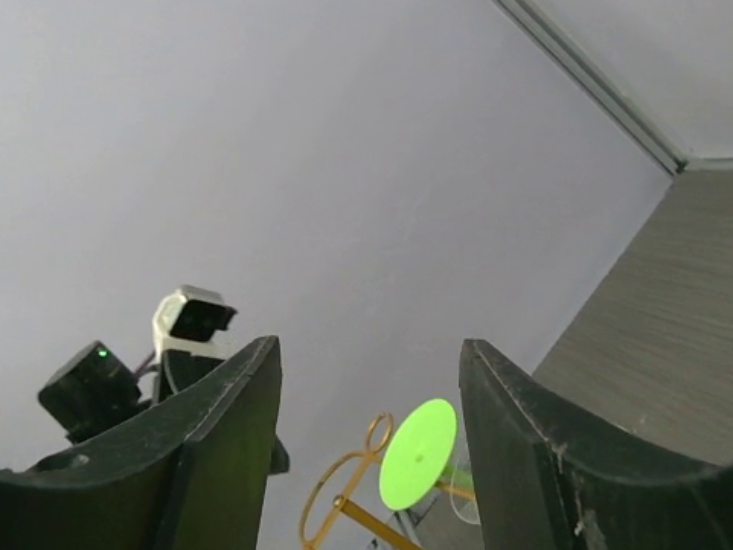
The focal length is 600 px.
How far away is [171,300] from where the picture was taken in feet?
1.68

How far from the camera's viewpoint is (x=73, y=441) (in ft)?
1.71

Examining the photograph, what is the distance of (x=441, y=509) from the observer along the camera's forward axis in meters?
0.90

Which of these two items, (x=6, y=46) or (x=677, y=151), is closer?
(x=6, y=46)

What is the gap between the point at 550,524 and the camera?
7.1cm

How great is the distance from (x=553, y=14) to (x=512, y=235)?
33.0 centimetres

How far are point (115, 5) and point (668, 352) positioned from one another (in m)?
0.83

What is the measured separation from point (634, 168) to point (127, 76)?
2.568ft

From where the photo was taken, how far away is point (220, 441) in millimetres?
92

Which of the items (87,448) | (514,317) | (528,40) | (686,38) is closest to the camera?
(87,448)

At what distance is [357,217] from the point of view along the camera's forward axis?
0.90m

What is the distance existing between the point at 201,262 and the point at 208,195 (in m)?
0.10

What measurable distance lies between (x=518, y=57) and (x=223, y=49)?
436 mm

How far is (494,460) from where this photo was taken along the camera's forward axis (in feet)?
0.34

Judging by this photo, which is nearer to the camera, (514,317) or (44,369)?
(44,369)

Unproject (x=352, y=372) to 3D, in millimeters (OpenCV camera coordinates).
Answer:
(-21, 152, 934)

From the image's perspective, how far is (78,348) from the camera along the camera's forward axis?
84.6cm

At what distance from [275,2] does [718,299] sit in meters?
0.69

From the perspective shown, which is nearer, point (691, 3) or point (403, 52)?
point (691, 3)

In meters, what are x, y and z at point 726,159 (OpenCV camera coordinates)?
(0.536, -0.173, 0.875)

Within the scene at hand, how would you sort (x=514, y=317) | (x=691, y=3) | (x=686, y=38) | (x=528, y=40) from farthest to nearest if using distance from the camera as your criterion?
(x=514, y=317) > (x=528, y=40) > (x=686, y=38) > (x=691, y=3)

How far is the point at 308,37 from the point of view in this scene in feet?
2.76

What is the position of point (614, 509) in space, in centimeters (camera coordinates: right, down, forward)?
(2.2, 2.1, 5.2)
